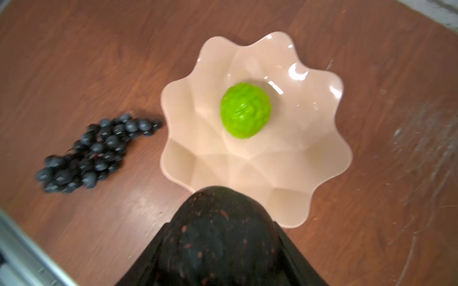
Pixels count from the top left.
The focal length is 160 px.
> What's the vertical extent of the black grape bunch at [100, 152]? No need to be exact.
7 cm.
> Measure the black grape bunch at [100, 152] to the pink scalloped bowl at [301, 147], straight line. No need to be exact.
31 cm.
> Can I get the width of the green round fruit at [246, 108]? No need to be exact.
7 cm.
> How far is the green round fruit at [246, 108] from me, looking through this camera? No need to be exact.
21 cm.
